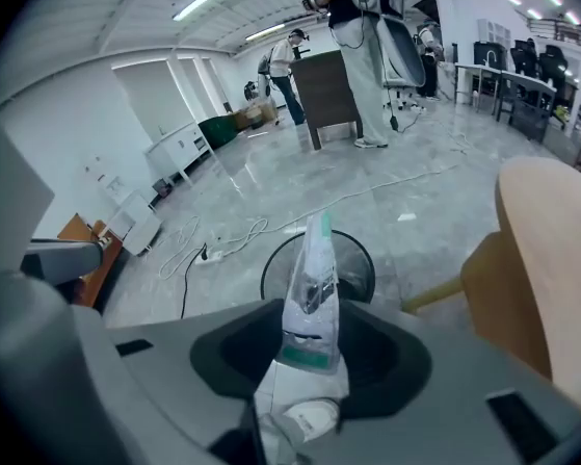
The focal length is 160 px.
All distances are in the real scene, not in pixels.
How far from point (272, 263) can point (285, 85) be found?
2539 millimetres

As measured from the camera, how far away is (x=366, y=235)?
603 millimetres

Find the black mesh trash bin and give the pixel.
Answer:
(358,262)

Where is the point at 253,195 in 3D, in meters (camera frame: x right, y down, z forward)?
(-0.276, -0.271, 1.128)

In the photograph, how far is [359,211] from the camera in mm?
694

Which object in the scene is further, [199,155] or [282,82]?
[199,155]

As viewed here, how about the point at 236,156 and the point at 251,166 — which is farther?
the point at 236,156

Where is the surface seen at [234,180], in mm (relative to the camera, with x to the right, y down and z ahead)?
(-549, -495, 1452)

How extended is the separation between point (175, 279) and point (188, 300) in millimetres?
236

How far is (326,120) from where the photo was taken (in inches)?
41.29

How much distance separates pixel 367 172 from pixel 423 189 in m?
0.350

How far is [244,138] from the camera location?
268.0 centimetres

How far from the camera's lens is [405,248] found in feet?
1.650

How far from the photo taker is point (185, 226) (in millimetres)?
1221

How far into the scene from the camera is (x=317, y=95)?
917mm

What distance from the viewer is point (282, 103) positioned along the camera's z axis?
174.11 inches

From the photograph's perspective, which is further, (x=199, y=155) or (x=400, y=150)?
(x=199, y=155)

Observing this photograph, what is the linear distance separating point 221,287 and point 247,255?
196mm
